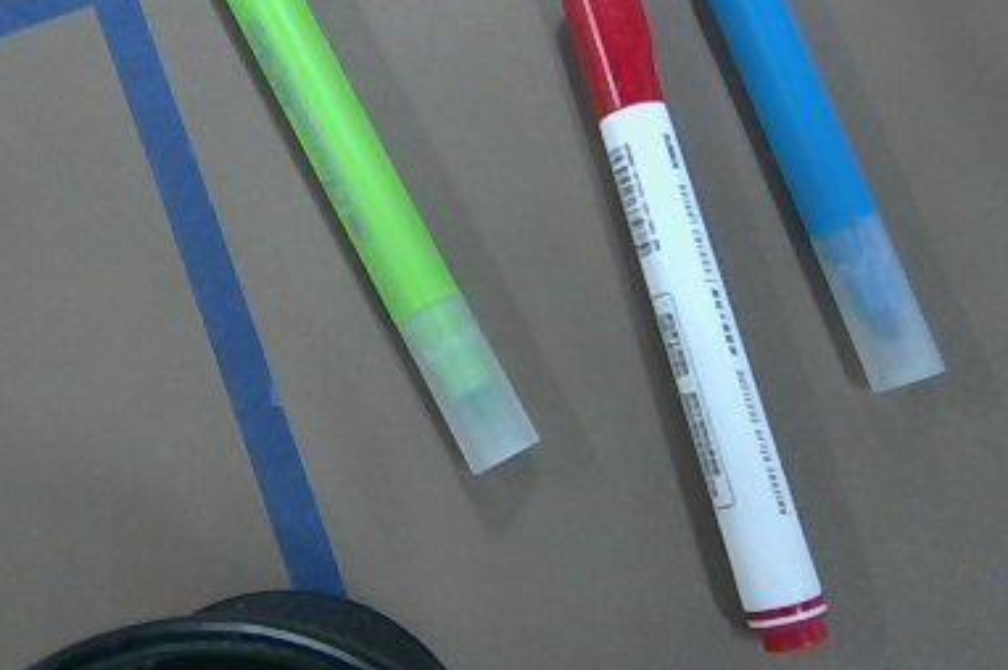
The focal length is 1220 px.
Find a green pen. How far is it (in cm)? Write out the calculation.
Position in the image: (473, 391)
Edge pixels: (334, 204), (397, 171)
Size in pixels = sqrt((397 - 334)**2 + (204 - 171)**2) = 71 px
Physical size ~ 1.5 cm
Depth = focal length * physical size / size in pixels = 1220 * 1.5 / 71 = 25.8 cm
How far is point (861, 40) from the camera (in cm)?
27.8
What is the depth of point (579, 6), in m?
0.267
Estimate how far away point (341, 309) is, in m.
0.264
